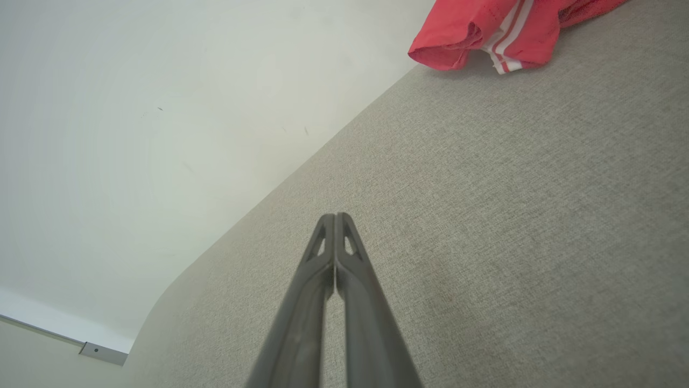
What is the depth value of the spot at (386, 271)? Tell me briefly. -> It's about 18.8 cm away.
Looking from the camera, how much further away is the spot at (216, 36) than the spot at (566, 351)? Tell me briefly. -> The spot at (216, 36) is 37.9 cm farther back.
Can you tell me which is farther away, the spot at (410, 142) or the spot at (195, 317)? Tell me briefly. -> That's the spot at (195, 317).
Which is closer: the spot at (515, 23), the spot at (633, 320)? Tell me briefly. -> the spot at (633, 320)
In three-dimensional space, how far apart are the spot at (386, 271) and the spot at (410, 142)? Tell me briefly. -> Looks like 13.5 cm.
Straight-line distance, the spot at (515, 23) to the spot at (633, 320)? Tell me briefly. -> I get 21.1 cm.
